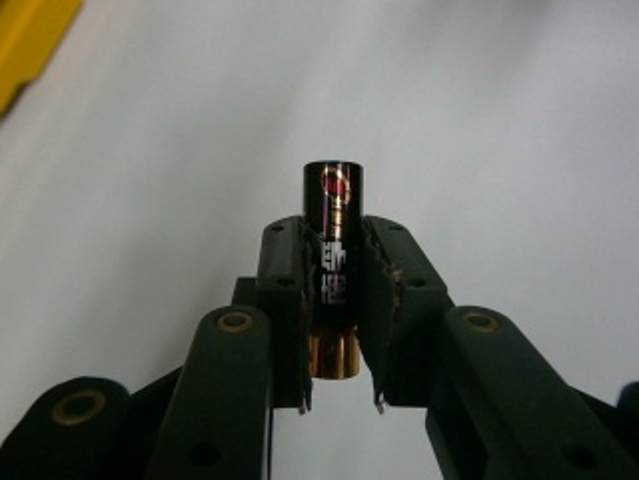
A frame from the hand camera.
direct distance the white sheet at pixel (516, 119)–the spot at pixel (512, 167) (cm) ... 2.5
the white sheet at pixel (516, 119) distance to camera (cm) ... 21.2
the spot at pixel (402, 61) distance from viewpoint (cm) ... 21.7
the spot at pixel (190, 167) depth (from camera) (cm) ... 20.2
